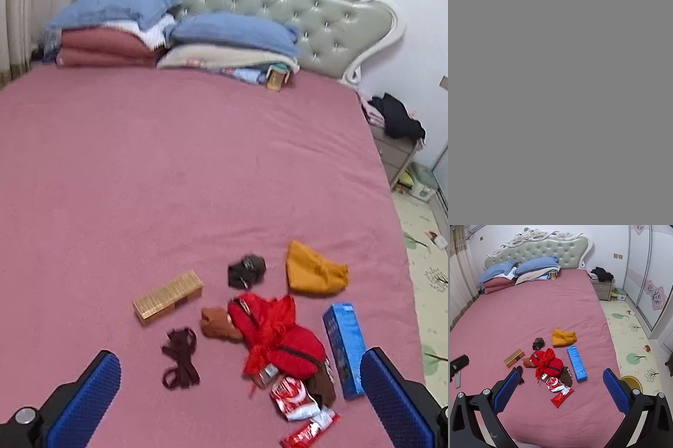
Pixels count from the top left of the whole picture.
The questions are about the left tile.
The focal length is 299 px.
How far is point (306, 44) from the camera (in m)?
1.36
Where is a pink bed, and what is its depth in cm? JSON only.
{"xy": [93, 187], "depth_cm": 65.2}
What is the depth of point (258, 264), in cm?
55.7
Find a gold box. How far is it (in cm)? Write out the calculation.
Location: (169, 296)
Edges: (135, 316), (199, 279)
Size in the image = √((199 − 135)² + (316 − 279)²) = 74 px
Actual size ≈ 12.9 cm
Distance = focal length × actual size / size in the image = 299 × 12.9 / 74 = 52.1 cm
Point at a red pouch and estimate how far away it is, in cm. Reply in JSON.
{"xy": [278, 339], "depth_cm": 47.6}
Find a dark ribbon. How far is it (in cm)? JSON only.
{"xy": [180, 358], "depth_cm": 45.7}
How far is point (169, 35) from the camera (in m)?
1.11
